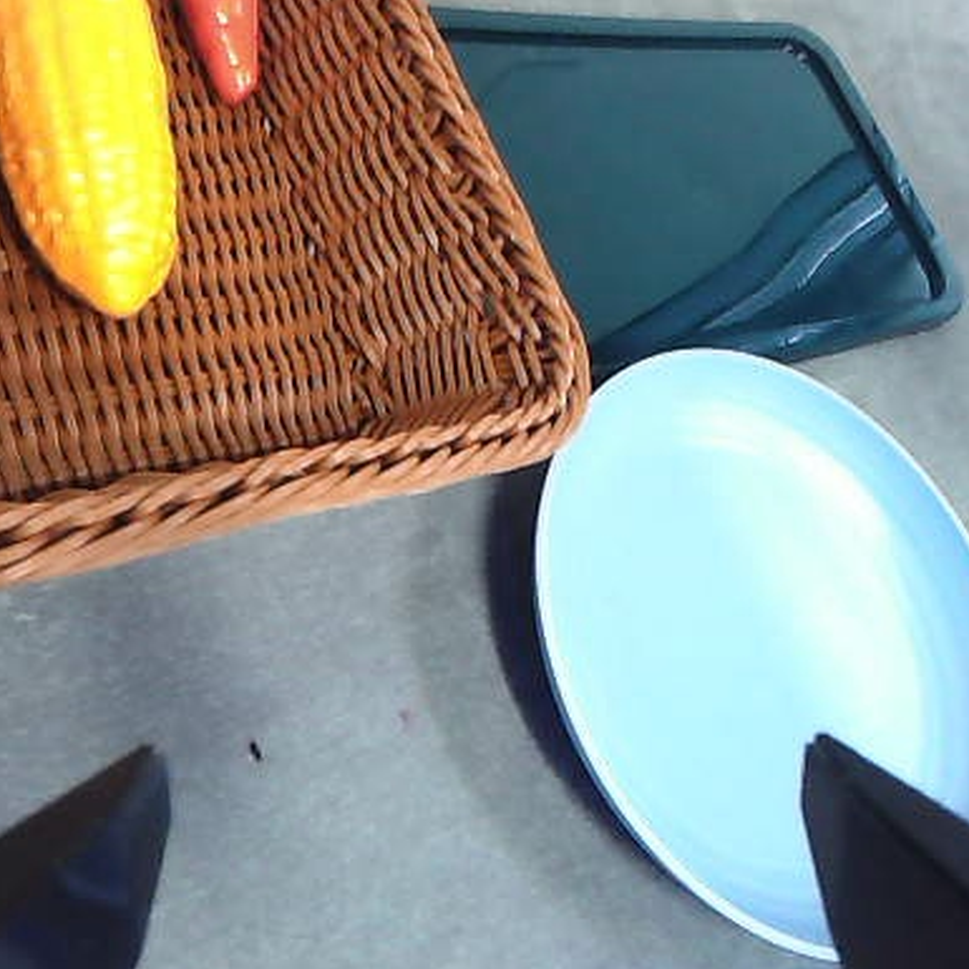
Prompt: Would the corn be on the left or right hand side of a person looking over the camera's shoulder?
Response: Left

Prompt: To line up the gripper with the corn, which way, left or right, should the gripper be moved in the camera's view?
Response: Left

